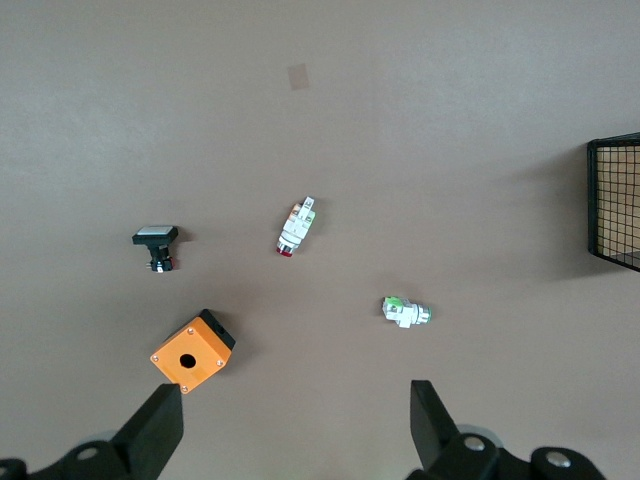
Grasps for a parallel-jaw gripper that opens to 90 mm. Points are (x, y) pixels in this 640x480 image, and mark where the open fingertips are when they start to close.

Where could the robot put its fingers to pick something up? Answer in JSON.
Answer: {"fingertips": [[377, 311], [433, 307]]}

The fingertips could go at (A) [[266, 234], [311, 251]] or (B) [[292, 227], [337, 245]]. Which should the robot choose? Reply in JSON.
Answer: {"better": "A", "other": "finger_hits_object"}

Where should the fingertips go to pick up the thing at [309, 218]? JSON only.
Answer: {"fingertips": [[280, 216], [313, 233]]}

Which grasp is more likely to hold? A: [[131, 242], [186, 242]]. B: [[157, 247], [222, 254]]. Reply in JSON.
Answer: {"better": "A", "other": "finger_hits_object"}

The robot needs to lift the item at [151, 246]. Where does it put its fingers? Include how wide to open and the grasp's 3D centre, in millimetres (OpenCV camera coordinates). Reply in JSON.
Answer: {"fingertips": [[125, 235], [190, 243]], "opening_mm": 90, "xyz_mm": [-226, -6, 531]}

